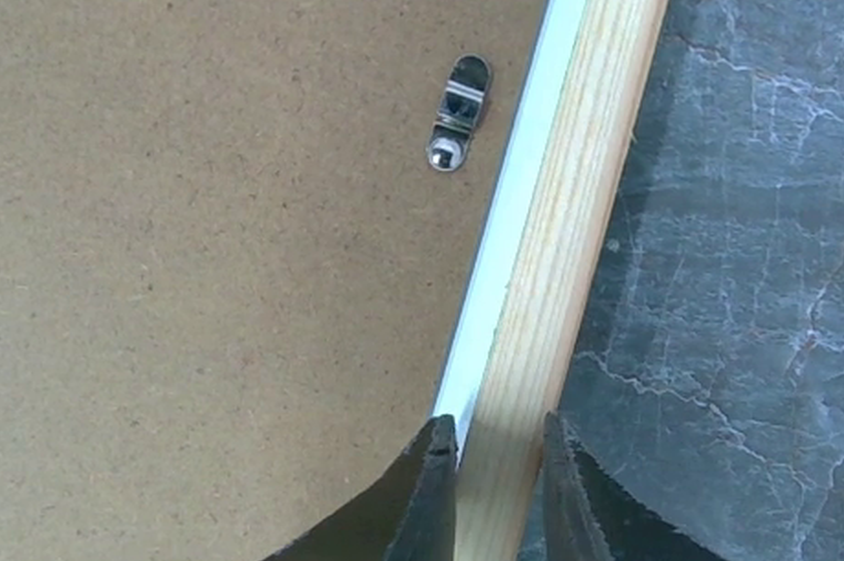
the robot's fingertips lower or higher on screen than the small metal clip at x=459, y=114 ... Lower.
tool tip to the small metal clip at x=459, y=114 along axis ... 2.3 inches.
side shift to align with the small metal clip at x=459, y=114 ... Left 0.3 inches.
